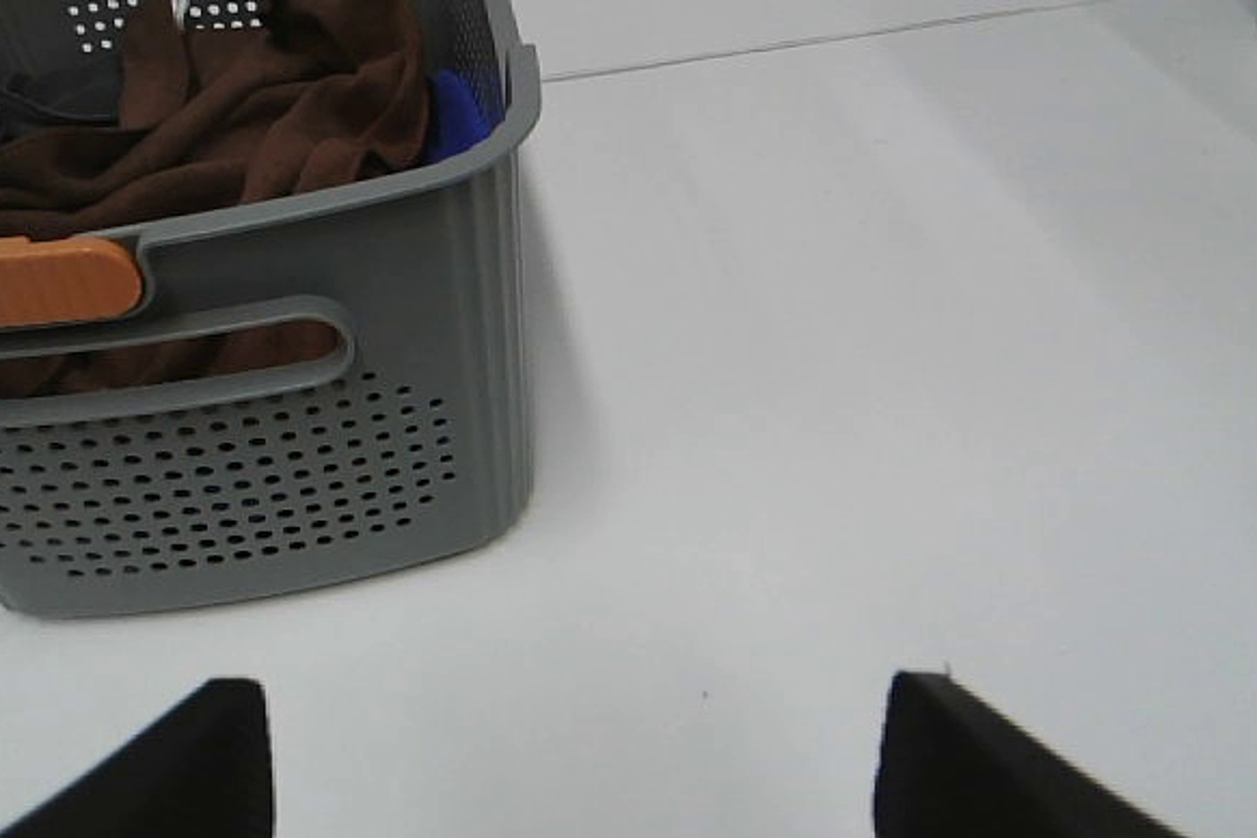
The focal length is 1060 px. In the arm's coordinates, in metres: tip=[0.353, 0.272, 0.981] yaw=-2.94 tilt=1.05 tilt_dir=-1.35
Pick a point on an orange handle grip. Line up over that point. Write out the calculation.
Orange handle grip: at (7, 281)
Where the gripper would land: below the image
Offset right in the image ≈ -0.150 m
Offset up in the image ≈ 0.167 m
Image right, in the arm's axes = (cos(yaw), sin(yaw)) = (cos(-2.94), sin(-2.94)) = (-0.980, -0.200)
Image up, in the arm's axes = (-sin(yaw), cos(yaw)) = (0.200, -0.980)
Move = offset right * image right + offset up * image up = -0.150 * (-0.980, -0.200) + 0.167 * (0.200, -0.980) = (0.180, -0.134) m
Goal = tip + move = (0.353, 0.272) + (0.180, -0.134) = (0.533, 0.138) m
Distance to move = sqrt(0.180^2 + (-0.134)^2) = 0.224 m
Lined up before the move (within 0.02 m)? 0.224 >= 0.02, so no
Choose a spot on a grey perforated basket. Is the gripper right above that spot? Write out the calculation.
Grey perforated basket: at (251, 454)
Where the gripper would land: below the image
Offset right in the image ≈ -0.111 m
Offset up in the image ≈ 0.184 m
Image right, in the arm's axes = (cos(yaw), sin(yaw)) = (cos(-2.94), sin(-2.94)) = (-0.980, -0.200)
Image up, in the arm's axes = (-sin(yaw), cos(yaw)) = (0.200, -0.980)
Move = offset right * image right + offset up * image up = -0.111 * (-0.980, -0.200) + 0.184 * (0.200, -0.980) = (0.146, -0.158) m
Goal = tip + move = (0.353, 0.272) + (0.146, -0.158) = (0.499, 0.114) m
Distance to move = sqrt(0.146^2 + (-0.158)^2) = 0.215 m
Lined up (within 0.02 m)? 0.215 >= 0.02, so no
